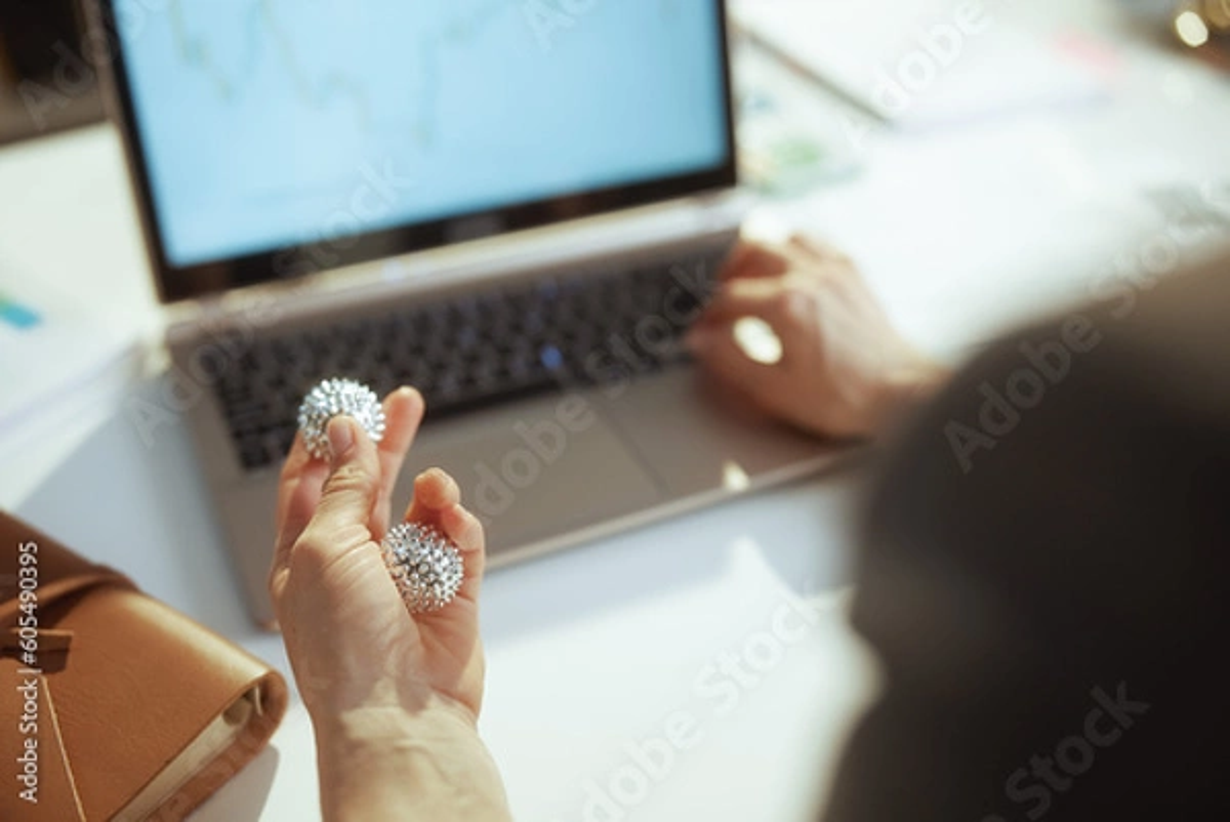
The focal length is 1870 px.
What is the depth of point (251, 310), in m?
0.93
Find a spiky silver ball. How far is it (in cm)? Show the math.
Pixel: (335, 406)
Opposite edges: (300, 425), (378, 398)
Apparent size = √((378 - 300)² + (425 - 398)²) = 83 px
Actual size ≈ 3.3 cm
Depth = focal length · actual size / apparent size = 1870 · 3.3 / 83 = 74.3 cm
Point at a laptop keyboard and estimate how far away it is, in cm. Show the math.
Pixel: (472, 347)
Opposite edges: (218, 396), (714, 285)
Apparent size = √((714 - 218)² + (396 - 285)²) = 508 px
Actual size ≈ 24.5 cm
Depth = focal length · actual size / apparent size = 1870 · 24.5 / 508 = 90.2 cm
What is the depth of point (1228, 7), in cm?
119.6
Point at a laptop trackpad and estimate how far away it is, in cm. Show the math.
Pixel: (536, 470)
Opposite edges: (411, 458), (657, 482)
Apparent size = √((657 - 411)² + (482 - 458)²) = 247 px
Actual size ≈ 11.2 cm
Depth = focal length · actual size / apparent size = 1870 · 11.2 / 247 = 84.8 cm
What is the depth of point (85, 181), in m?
1.09
